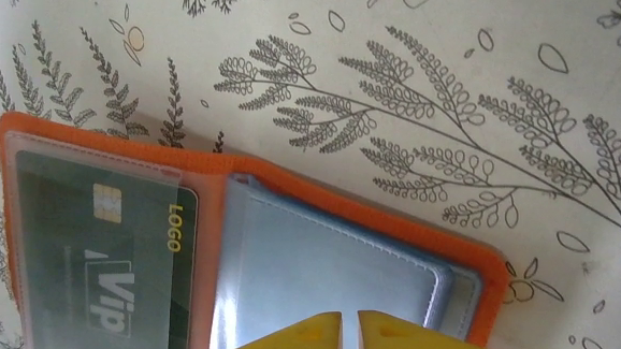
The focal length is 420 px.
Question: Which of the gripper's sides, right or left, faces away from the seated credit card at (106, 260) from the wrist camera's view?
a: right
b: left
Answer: a: right

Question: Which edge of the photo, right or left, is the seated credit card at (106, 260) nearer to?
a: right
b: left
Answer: b: left

